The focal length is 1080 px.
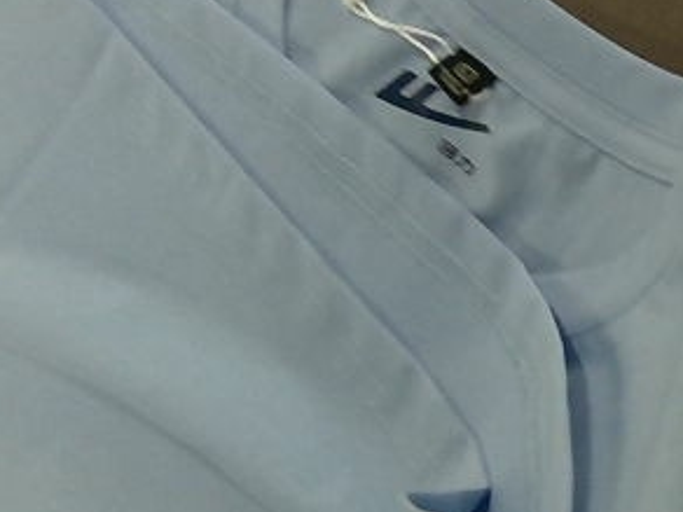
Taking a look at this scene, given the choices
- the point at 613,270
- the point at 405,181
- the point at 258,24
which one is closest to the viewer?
the point at 613,270

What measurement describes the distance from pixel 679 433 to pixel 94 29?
247 millimetres

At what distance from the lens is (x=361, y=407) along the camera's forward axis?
0.311 meters

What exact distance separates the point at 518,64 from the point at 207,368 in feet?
0.425

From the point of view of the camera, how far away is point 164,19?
35.3 cm

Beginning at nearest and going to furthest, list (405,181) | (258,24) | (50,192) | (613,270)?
(613,270) < (405,181) < (258,24) < (50,192)

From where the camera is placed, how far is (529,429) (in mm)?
279

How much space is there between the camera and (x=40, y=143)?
0.375 metres

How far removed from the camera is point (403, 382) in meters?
0.305

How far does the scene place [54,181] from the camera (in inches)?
14.47

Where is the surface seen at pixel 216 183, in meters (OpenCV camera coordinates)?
(-0.038, -0.022, 0.337)

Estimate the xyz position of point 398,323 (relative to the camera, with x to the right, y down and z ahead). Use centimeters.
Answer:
(1.6, 1.9, 30.6)

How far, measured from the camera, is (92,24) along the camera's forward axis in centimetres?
36.8

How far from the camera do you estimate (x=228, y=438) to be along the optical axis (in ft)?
1.081

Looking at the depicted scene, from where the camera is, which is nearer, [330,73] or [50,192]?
[330,73]

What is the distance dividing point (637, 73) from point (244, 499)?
171 mm

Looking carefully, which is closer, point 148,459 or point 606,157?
point 606,157

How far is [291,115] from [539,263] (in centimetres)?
9.0

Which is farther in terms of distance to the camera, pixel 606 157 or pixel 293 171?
pixel 293 171

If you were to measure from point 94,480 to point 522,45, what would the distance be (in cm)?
19.3

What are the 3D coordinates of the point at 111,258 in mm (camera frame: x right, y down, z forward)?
(-72, 1, 355)

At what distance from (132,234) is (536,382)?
143 mm

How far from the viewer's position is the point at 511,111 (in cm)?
29.7
